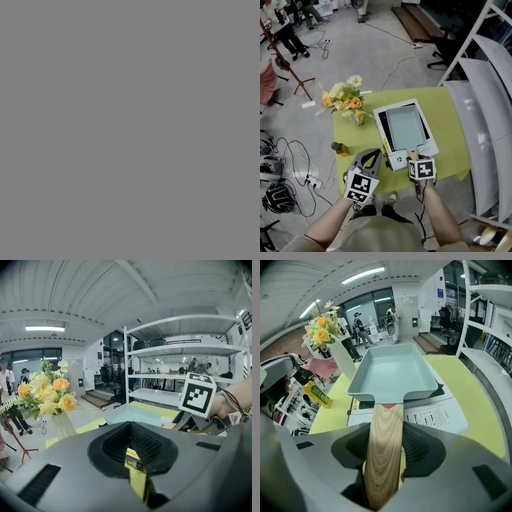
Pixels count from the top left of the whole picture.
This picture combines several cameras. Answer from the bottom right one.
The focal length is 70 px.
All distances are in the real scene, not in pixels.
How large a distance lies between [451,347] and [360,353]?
115.72 inches

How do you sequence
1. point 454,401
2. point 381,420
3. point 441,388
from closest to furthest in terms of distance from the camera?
point 381,420
point 454,401
point 441,388

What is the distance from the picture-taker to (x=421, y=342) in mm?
2261

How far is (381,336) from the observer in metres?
3.322

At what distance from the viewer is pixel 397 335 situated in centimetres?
251.4

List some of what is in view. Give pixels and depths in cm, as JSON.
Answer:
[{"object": "pan", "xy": [390, 376], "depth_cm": 16.3}]

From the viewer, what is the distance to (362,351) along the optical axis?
2.884m

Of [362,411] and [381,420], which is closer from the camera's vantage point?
[381,420]

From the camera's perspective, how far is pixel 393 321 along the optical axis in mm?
2163

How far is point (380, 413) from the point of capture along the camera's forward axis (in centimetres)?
9.4

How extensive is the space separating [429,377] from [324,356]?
15.158ft

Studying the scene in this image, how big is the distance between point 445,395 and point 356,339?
13.961 feet

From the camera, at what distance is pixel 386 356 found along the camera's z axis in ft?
0.715

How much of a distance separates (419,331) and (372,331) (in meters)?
2.146

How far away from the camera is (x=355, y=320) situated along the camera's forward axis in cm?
203.9

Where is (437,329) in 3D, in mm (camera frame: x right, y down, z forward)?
(2474, -2770, 2675)

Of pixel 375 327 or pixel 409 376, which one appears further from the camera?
pixel 375 327

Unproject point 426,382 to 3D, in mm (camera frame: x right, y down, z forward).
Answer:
(78, -7, 135)
